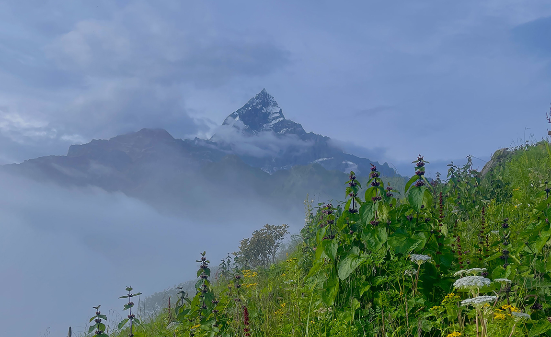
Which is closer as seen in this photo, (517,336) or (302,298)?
(517,336)

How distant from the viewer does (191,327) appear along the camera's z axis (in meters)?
4.19

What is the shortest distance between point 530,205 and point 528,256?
3.14 m

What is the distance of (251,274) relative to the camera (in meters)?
7.32

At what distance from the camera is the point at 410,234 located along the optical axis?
131 inches

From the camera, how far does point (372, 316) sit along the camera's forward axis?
329cm

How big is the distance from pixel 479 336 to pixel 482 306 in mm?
317

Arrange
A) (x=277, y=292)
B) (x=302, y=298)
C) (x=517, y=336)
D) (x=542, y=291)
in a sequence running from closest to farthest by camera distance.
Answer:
(x=517, y=336) < (x=542, y=291) < (x=302, y=298) < (x=277, y=292)

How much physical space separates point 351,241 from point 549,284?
1694mm

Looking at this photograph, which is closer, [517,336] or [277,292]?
[517,336]

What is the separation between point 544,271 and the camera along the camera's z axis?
2.96 metres

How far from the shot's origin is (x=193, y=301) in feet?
13.2

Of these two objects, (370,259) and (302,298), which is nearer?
(370,259)

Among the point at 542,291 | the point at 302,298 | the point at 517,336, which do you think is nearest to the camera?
the point at 517,336

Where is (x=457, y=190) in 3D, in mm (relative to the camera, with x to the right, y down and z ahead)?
(4312, 523, 8031)

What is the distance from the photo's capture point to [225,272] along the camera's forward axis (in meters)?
9.70

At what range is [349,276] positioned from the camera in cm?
343

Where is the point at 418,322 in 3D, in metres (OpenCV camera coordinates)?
(1.21, 1.31, 2.87)

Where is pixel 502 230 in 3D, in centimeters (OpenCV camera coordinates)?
(266, 73, 398)

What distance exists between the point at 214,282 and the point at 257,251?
168cm

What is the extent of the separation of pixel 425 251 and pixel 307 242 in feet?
11.5

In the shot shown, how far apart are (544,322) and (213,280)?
985 cm

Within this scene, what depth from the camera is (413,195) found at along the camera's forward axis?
10.5 ft
